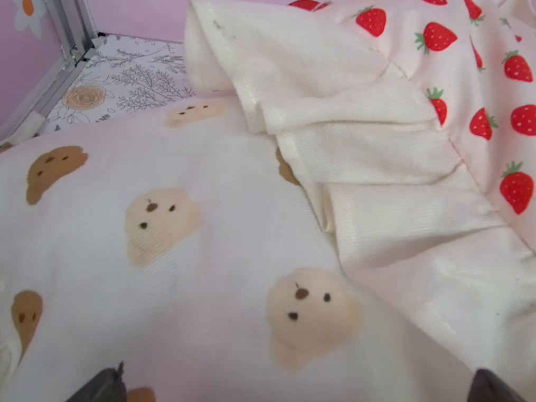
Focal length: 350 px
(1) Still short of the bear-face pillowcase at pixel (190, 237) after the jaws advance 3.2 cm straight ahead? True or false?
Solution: true
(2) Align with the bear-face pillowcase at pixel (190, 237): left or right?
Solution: left
